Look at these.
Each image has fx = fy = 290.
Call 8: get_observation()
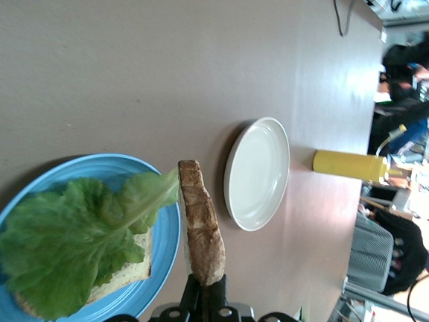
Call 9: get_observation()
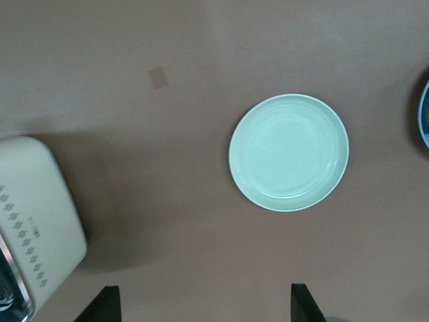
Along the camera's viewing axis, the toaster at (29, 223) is 0.40 metres out.
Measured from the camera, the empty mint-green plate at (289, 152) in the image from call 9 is 0.50 metres away.
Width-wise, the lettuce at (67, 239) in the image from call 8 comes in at 0.10 metres.
